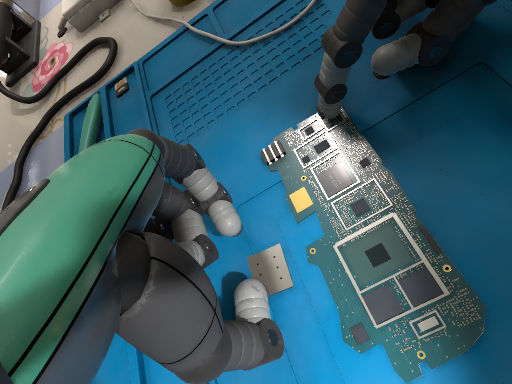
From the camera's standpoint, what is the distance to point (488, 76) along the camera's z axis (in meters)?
0.188

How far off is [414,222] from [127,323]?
0.453 ft

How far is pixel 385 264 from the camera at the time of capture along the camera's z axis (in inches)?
6.75

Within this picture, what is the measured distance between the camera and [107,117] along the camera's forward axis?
33.4 centimetres

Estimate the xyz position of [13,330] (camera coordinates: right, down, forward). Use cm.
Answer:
(-4.4, 2.5, 6.5)

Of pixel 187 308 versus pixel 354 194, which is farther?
pixel 354 194

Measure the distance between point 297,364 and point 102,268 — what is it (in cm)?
12.6

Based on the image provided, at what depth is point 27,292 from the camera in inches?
2.76

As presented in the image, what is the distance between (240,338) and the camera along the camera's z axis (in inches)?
5.17

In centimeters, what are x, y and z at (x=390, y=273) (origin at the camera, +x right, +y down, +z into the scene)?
(6.4, 3.9, 16.9)

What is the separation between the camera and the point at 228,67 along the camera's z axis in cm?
29.2

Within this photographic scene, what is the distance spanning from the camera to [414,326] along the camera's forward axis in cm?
15.6

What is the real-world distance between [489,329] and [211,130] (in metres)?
0.206

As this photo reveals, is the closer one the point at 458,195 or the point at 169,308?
the point at 169,308

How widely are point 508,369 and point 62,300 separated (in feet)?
0.519

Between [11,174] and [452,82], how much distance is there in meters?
0.429

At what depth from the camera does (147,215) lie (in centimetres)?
11.2

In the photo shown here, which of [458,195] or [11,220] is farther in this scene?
[458,195]

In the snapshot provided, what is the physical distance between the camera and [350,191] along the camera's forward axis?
0.196 m

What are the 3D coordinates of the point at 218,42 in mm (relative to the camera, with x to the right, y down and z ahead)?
(-32, -129, 306)

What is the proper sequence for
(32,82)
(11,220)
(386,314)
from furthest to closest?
(32,82) → (386,314) → (11,220)

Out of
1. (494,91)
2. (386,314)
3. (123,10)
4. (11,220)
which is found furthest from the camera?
(123,10)

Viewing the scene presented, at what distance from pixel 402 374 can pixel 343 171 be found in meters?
0.103
